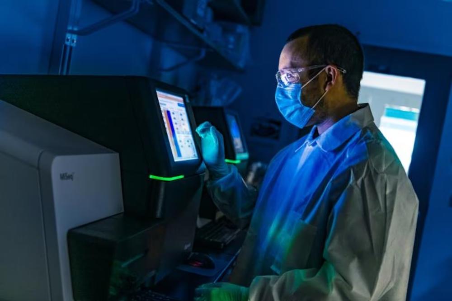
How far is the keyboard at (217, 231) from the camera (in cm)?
161.8
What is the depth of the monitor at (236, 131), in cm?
226.4
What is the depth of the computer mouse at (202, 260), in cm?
129.2
